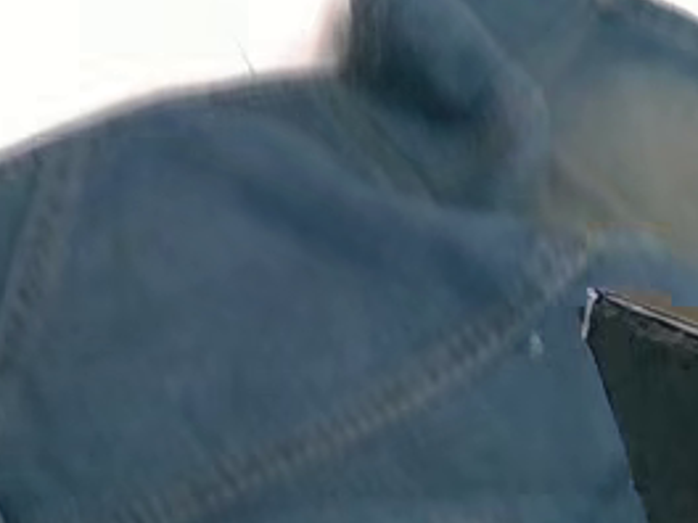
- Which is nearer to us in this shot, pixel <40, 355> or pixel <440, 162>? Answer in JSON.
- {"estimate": "pixel <40, 355>"}
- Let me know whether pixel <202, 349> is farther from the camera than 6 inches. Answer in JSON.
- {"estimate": true}
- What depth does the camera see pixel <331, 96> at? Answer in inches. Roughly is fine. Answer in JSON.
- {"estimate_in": 13}
